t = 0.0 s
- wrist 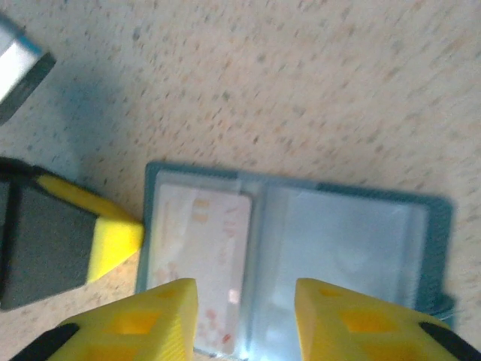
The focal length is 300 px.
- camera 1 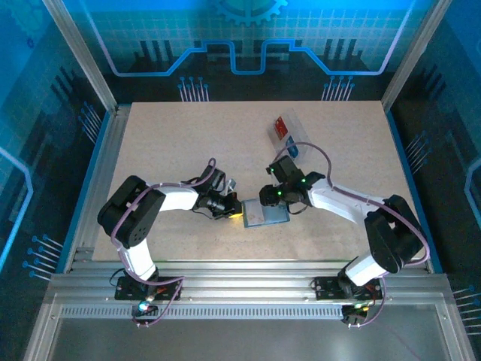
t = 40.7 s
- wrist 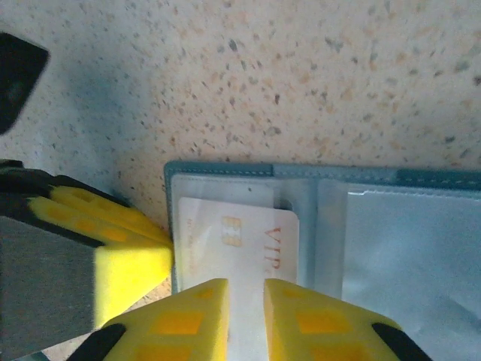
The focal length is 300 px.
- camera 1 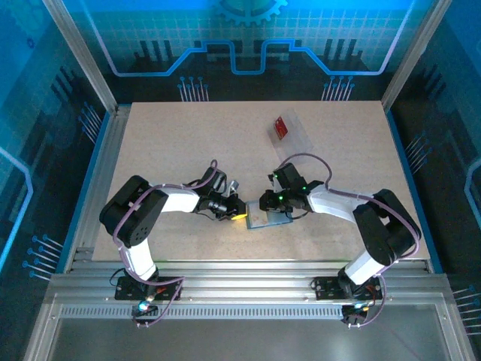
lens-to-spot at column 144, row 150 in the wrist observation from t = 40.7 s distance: 6 in
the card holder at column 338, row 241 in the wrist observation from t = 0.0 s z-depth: 6 in
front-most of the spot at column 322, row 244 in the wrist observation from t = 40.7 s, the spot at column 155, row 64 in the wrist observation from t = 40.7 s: The spot at column 322, row 244 in the wrist observation from t = 40.7 s
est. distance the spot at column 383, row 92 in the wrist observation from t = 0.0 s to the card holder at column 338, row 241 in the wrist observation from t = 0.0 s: 3 in
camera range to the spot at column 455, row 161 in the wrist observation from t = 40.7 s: 3 in
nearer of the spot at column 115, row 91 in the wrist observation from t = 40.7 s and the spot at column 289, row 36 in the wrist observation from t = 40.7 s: The spot at column 289, row 36 in the wrist observation from t = 40.7 s
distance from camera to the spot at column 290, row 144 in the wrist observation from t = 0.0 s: 6 in
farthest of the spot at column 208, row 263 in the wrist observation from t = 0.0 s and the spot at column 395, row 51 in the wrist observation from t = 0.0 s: The spot at column 208, row 263 in the wrist observation from t = 0.0 s
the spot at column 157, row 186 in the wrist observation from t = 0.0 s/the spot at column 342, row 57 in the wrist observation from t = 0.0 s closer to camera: The spot at column 342, row 57 in the wrist observation from t = 0.0 s
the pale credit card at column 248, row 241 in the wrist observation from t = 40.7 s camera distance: 4 in
